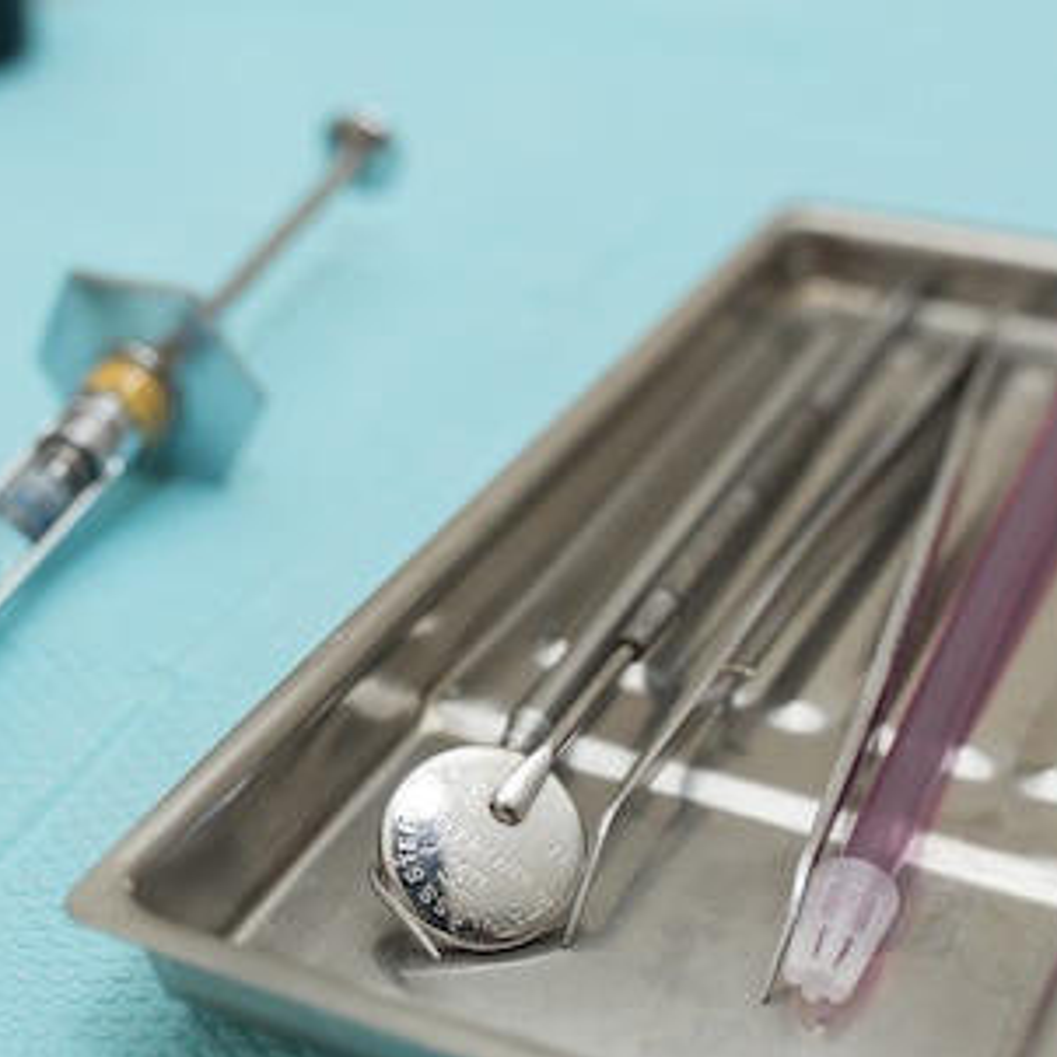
- the stainless steel tray near <764, 775> → the metal plunger rod near <309, 204> length (centimeters): 15.0
- distant one of the metal plunger rod, the stainless steel tray: metal plunger rod
